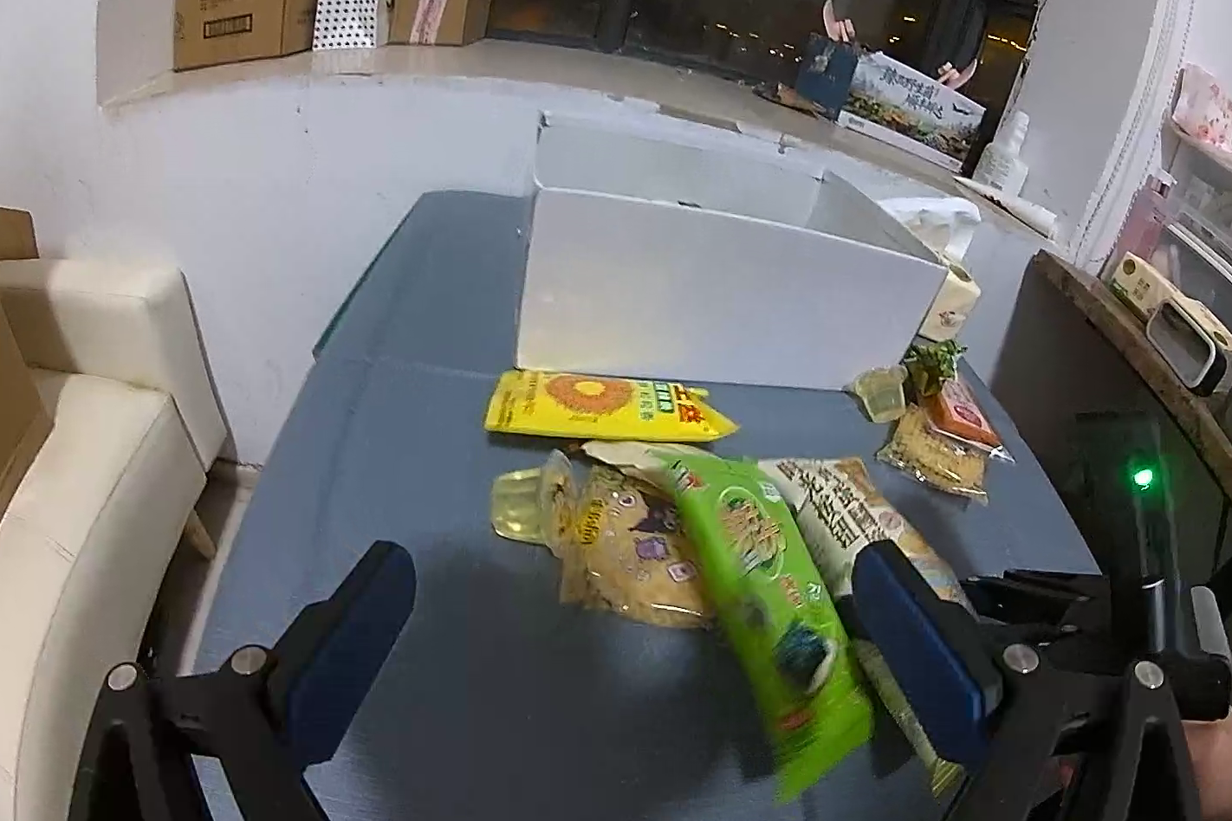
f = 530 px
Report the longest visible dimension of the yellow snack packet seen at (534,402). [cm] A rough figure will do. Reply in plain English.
Physically, the yellow snack packet seen at (534,402) is about 13 cm in length.
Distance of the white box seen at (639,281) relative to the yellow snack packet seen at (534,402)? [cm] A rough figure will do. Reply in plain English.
Between the yellow snack packet seen at (534,402) and the white box seen at (639,281), the distance is 9 cm.
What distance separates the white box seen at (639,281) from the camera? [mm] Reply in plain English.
The range from the camera to the white box seen at (639,281) is 296 mm.
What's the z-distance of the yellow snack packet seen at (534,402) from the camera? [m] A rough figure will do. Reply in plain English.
From the lens, the yellow snack packet seen at (534,402) is about 0.27 m away.
